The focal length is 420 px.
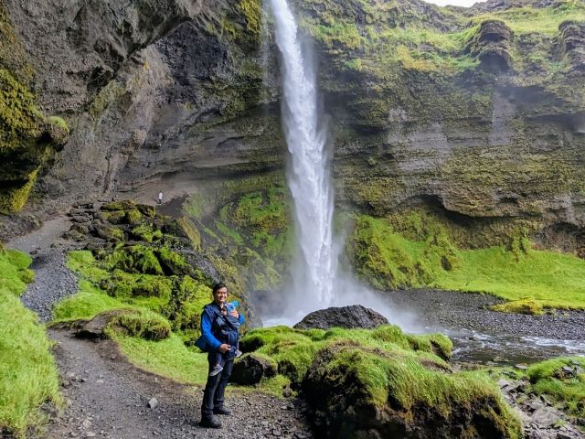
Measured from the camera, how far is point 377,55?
4698cm

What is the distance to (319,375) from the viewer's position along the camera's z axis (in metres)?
7.92

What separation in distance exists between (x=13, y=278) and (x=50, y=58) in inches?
364

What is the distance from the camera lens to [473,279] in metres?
46.1

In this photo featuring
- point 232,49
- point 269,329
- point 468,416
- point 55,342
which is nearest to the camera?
point 468,416

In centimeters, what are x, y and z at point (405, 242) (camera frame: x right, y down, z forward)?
(1311, 270, 4947)

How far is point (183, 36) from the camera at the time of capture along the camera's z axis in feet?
115

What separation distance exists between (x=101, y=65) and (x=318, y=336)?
16973mm

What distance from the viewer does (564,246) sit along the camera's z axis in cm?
4986

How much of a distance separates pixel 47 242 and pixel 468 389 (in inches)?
889

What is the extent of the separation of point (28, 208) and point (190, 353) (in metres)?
21.5

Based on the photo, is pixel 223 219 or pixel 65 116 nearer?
pixel 65 116

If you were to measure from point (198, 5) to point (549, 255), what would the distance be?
45.2 m

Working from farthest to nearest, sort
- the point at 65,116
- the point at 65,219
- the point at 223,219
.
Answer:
1. the point at 223,219
2. the point at 65,219
3. the point at 65,116

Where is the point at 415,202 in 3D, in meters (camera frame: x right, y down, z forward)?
(14.68, -2.03, 50.81)

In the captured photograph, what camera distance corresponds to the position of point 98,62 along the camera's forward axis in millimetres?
20421

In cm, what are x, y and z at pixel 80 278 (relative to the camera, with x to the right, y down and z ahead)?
(-862, 240, 1719)

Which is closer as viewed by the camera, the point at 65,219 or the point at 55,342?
the point at 55,342

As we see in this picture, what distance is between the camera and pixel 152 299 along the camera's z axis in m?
17.4

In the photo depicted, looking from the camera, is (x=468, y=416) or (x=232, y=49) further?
(x=232, y=49)

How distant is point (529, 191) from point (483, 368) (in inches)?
1580

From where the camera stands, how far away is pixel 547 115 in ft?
155

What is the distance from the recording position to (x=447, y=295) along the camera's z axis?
132ft
